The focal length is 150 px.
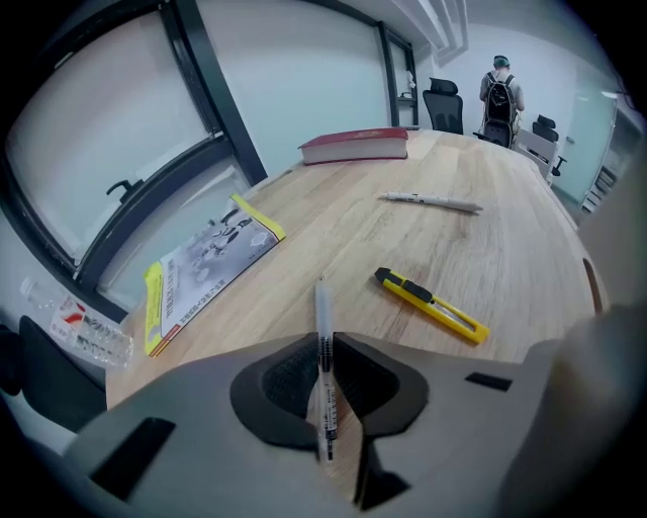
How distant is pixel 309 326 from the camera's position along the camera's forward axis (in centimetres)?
12.4

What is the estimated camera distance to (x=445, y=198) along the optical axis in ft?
0.537

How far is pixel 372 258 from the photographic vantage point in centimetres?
14.7

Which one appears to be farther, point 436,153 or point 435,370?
point 436,153

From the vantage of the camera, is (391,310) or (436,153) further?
(436,153)

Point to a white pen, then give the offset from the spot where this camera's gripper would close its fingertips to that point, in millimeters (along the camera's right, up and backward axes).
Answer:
(434, 200), offset (139, 130, -61)

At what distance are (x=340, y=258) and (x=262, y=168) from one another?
686mm

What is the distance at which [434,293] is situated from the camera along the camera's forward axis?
0.359 ft

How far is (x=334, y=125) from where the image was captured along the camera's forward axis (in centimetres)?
87.5

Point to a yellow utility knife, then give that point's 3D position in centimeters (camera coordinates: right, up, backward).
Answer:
[434,307], at (8.4, -3.7, -9.8)

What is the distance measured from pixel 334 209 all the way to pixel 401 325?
0.171 m

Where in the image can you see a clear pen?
(321, 305)

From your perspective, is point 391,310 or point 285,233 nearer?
point 391,310

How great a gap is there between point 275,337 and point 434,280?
0.483 ft

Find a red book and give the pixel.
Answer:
(356,145)

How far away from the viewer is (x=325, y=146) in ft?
1.084

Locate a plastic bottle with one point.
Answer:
[76, 325]

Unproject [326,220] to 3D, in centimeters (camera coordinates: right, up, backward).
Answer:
(0.2, 5.2, -20.4)

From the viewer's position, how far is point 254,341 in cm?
12.1

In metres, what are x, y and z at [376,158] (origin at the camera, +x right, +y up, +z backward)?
(0.125, 0.238, -0.314)

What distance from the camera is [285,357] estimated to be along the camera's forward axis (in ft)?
0.216

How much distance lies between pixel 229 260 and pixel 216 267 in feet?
0.073
